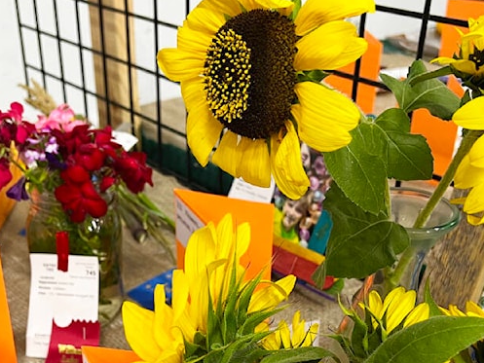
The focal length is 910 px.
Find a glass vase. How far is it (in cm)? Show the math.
Location: (82, 243)
Edges: (31, 190), (124, 297)
Apparent size = √((124 - 31)² + (297 - 190)²) = 142 px
Real size ≈ 11.9 cm
Distance from the camera = focal length × real size / apparent size = 910 × 11.9 / 142 = 76.3 cm
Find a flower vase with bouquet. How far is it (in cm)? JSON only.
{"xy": [63, 184], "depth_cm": 73.5}
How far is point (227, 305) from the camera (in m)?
0.451
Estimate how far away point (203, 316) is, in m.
0.452
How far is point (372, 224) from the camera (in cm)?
48.4
